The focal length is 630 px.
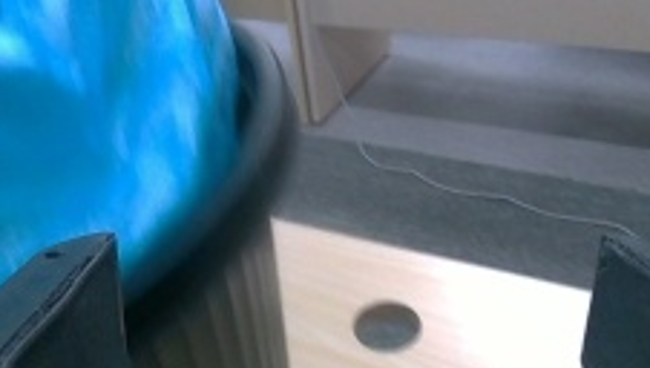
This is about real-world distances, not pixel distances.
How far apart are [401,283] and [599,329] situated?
0.403m

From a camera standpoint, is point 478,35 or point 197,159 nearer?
point 197,159

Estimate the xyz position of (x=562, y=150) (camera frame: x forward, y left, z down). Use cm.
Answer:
(171.1, -63.2, -8.5)

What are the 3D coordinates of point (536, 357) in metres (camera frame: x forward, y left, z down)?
(0.421, -0.142, 0.118)

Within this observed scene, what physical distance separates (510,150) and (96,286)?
68.44 inches

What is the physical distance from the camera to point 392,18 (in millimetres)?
1690

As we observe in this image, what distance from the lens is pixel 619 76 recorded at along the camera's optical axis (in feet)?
6.639

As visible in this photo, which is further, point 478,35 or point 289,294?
point 478,35

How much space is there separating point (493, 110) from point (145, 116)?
1.870 meters

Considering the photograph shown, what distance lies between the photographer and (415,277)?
1.631 feet

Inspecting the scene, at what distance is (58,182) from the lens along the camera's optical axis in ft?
0.455

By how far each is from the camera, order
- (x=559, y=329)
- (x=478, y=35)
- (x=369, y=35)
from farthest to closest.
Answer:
(x=369, y=35), (x=478, y=35), (x=559, y=329)

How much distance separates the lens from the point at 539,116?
1.870 meters

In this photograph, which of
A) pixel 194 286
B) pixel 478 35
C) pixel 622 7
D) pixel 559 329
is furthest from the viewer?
pixel 478 35

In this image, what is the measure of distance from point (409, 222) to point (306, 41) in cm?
63.9

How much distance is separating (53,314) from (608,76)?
86.35 inches

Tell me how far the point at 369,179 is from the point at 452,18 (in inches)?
17.99

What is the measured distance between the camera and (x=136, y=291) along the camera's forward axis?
115mm

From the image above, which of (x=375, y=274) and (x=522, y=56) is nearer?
(x=375, y=274)

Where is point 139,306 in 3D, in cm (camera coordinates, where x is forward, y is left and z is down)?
(11.6, 3.5, 2.3)

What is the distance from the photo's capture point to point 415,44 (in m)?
2.375

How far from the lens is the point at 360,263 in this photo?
51.8cm

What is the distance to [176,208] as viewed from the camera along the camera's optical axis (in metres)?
0.145
